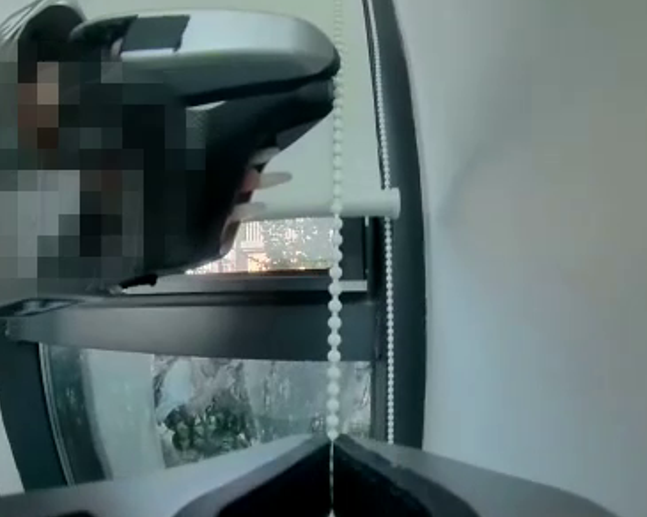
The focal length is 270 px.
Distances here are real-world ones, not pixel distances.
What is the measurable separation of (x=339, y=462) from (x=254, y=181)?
0.422 ft

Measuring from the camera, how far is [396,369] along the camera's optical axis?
21.1 centimetres

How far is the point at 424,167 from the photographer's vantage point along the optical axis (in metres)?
0.223

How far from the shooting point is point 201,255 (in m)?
0.123

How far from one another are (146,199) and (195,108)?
0.136 ft

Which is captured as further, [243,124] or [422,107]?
[422,107]

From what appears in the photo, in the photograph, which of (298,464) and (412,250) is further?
(412,250)

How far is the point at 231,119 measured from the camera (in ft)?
0.352

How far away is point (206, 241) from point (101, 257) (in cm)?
4.6

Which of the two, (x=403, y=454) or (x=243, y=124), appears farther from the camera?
(x=243, y=124)

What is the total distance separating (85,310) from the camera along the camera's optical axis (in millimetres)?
309

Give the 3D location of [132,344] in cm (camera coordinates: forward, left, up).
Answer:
(29.3, 24.9, -10.2)

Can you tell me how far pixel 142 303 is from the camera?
0.976 feet

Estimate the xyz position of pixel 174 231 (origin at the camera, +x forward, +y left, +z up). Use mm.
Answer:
(113, 66, 14)

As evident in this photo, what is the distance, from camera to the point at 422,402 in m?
0.203

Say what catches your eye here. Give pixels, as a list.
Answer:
- window (210, 388)

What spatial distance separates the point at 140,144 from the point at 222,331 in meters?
0.231

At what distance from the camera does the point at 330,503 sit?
0.265 feet
